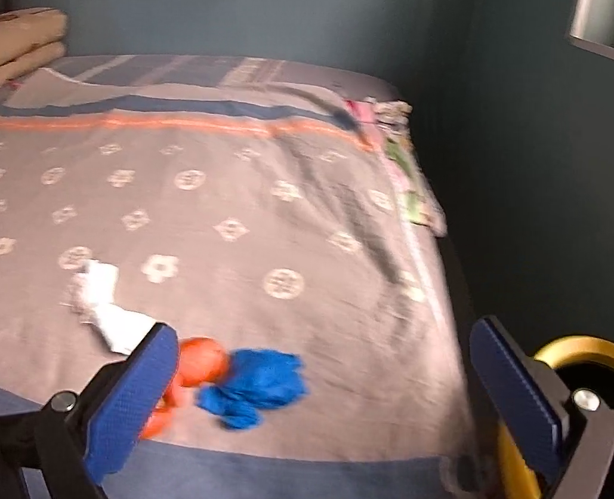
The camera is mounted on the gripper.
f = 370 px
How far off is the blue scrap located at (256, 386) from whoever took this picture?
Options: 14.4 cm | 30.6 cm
30.6 cm
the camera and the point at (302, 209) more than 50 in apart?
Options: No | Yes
No
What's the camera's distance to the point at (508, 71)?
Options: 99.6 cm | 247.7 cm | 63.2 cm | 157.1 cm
99.6 cm
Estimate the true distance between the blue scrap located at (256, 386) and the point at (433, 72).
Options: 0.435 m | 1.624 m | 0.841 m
1.624 m
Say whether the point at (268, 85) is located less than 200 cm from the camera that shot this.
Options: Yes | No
Yes
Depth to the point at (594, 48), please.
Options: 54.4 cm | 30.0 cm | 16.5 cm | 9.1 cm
54.4 cm
